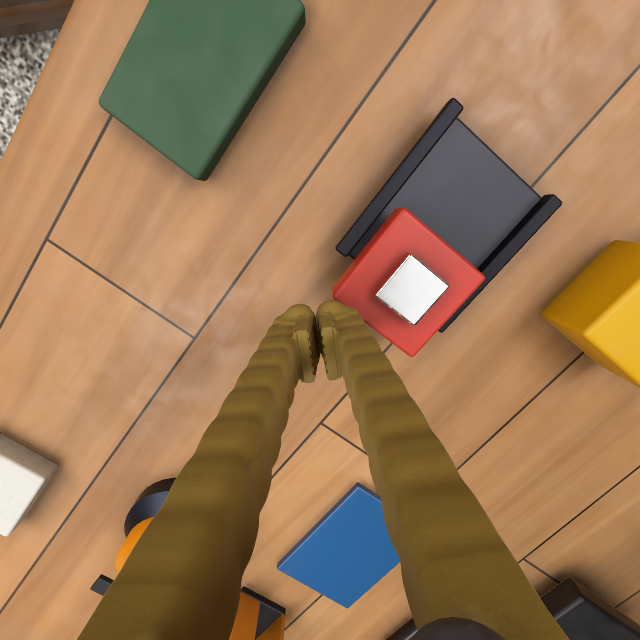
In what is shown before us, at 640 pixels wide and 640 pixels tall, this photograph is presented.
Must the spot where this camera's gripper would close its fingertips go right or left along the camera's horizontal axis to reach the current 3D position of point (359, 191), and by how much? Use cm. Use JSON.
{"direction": "right", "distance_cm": 3.2}

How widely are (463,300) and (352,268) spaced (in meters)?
0.080

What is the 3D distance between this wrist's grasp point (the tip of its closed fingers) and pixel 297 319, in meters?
0.024

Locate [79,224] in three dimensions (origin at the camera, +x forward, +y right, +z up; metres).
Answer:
(0.285, -0.192, 0.076)

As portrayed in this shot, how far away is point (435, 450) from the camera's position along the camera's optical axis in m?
0.093

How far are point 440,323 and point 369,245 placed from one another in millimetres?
74

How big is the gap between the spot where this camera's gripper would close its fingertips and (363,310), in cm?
3.8

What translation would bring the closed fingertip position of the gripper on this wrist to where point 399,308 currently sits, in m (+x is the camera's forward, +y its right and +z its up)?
(0.004, 0.054, 0.017)

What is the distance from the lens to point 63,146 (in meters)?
0.267

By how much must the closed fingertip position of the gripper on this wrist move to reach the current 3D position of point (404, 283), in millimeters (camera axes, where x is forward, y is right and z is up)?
(-1, 56, 33)

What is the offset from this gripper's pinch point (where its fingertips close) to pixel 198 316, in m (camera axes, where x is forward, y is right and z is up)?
(0.074, -0.104, 0.013)

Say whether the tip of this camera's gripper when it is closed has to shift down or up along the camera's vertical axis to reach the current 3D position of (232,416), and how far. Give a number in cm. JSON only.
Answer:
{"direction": "down", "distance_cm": 2.4}

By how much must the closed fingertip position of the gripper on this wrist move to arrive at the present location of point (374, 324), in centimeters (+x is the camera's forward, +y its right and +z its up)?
(1.8, 4.0, 0.6)

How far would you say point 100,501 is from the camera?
368 mm

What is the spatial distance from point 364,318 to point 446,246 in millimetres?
72

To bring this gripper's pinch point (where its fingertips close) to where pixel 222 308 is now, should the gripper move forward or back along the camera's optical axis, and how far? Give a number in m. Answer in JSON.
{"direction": "forward", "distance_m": 0.072}

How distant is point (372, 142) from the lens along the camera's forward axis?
26.6cm

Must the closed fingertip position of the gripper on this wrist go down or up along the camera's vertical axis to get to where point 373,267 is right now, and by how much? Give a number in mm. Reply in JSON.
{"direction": "up", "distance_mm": 45}

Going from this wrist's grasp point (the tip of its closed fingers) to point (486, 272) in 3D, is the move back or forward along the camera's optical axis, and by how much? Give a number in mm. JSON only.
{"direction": "forward", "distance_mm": 31}

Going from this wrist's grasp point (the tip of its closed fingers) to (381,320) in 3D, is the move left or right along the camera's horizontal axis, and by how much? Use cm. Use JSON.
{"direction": "right", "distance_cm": 4.4}
